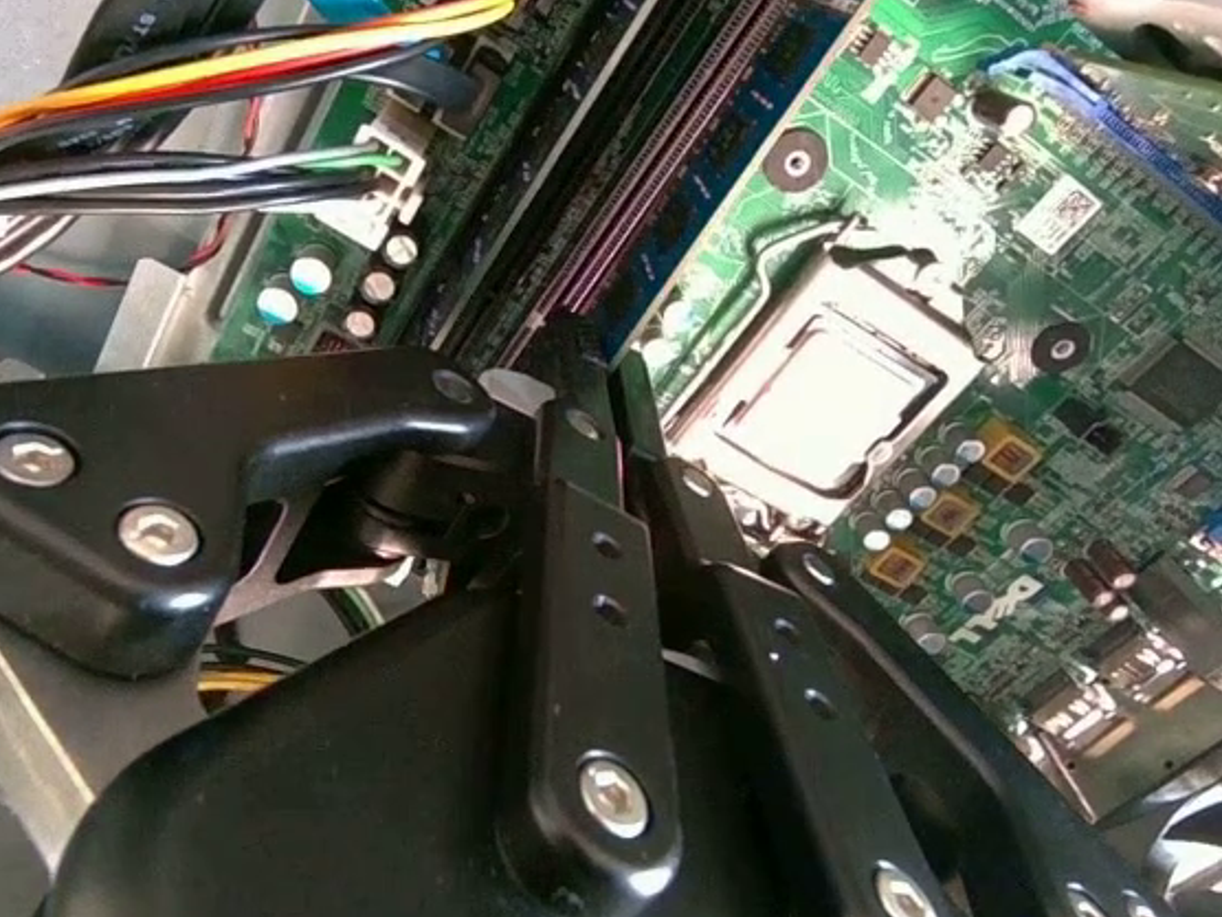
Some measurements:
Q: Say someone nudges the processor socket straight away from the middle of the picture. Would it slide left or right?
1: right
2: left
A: 1: right
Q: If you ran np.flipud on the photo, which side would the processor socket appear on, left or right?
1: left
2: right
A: 2: right
